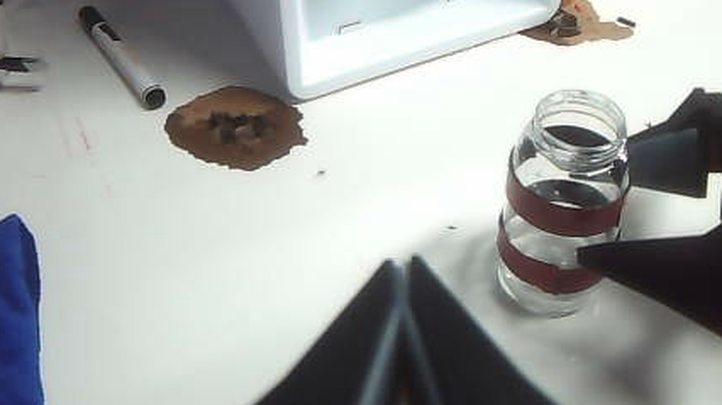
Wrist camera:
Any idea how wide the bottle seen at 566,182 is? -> 2.3 in.
